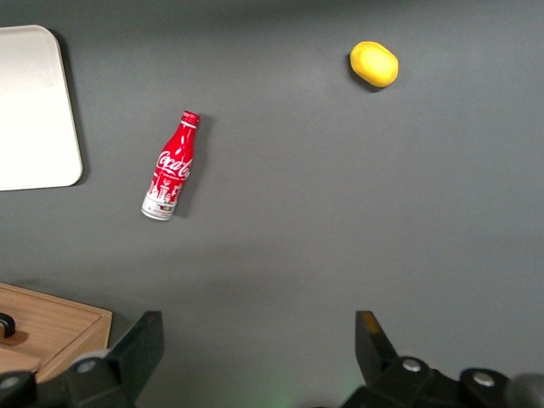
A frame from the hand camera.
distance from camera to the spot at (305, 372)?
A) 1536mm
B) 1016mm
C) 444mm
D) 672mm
D) 672mm
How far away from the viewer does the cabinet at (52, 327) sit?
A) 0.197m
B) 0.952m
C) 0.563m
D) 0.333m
C) 0.563m
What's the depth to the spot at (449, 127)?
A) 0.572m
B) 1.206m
A) 0.572m
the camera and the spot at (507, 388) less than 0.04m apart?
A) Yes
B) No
B) No
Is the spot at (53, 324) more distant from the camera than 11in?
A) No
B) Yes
B) Yes
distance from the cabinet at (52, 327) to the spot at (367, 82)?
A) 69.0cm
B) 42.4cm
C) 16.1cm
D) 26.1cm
A) 69.0cm
